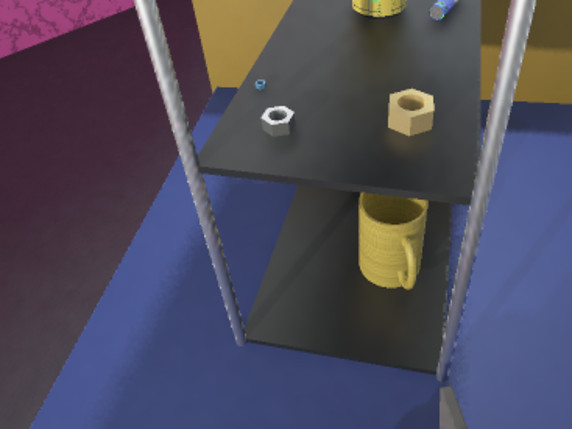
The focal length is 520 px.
Question: Of the nut at (278, 120) and the mug at (390, 241), which sits deeper in the scene?
Answer: the mug

Question: Work out how far the spot at pixel (457, 189) is from the camera's viewpoint. Give it in centimetres. A rough figure will do.
Answer: ~40 cm

Question: Checking: how far is the spot at pixel (346, 298) from my camera right now (centimetres)? A rough figure will do.
Answer: ~66 cm

